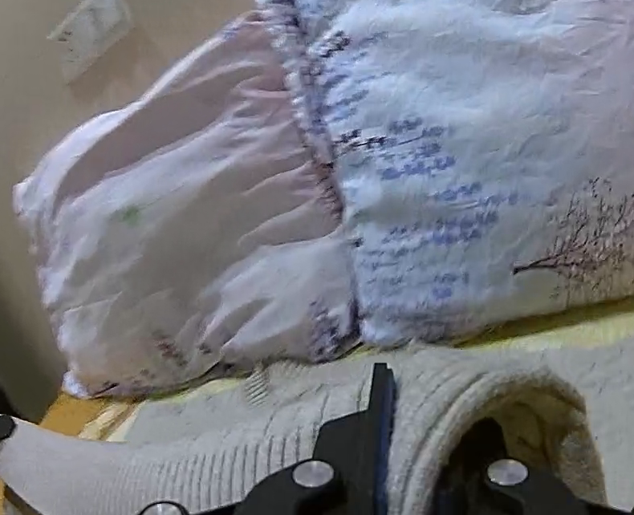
The surface at (149, 103) lies at roughly 45.8 cm from the camera.
The depth of the surface at (514, 336) is 35.9 cm.
Comparing the surface at (426, 51) with the surface at (434, 469), the object at greater depth is the surface at (426, 51).
The z-distance from the camera to the surface at (436, 212) is 35.5 cm.
The photo places the surface at (247, 249) at a depth of 47.7 cm.
In this image, the depth of the surface at (509, 150) is roughly 31.2 cm.
The actual distance between the surface at (247, 249) and the surface at (514, 336) is close to 26.0 cm.
